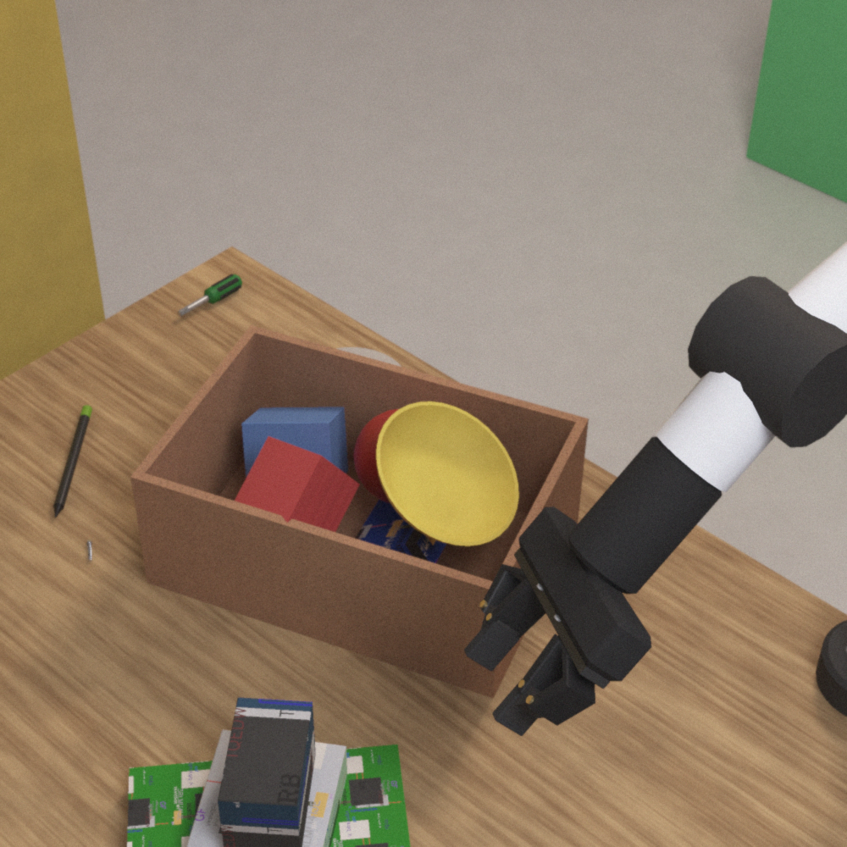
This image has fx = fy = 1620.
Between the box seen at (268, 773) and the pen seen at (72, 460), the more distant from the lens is the pen.
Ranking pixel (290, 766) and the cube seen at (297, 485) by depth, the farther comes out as the cube seen at (297, 485).
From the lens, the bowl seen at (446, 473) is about 1.27 m away.
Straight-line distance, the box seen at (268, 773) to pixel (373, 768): 0.13 m.
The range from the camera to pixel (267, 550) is 1.22 m.
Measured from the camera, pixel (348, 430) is 1.39 m away.
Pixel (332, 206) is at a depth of 2.84 m.
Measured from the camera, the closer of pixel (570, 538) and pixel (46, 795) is pixel (570, 538).
